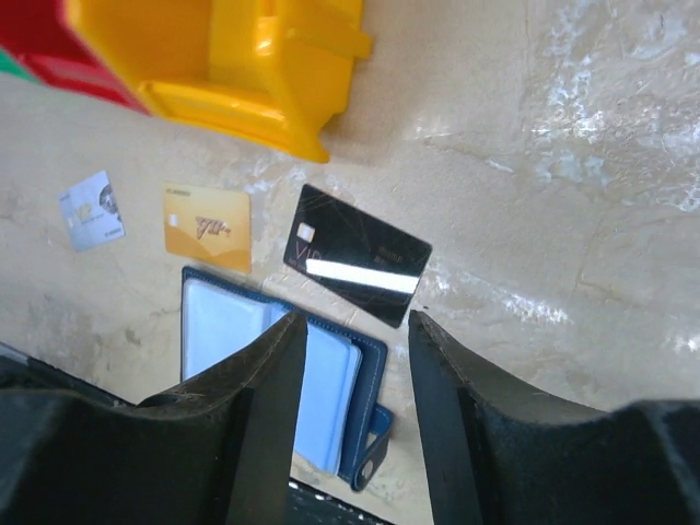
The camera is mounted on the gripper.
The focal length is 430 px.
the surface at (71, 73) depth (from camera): 27.2 cm.
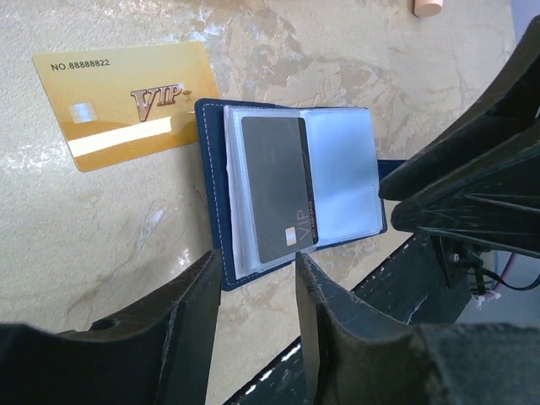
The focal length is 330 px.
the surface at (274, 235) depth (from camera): 19.7 cm.
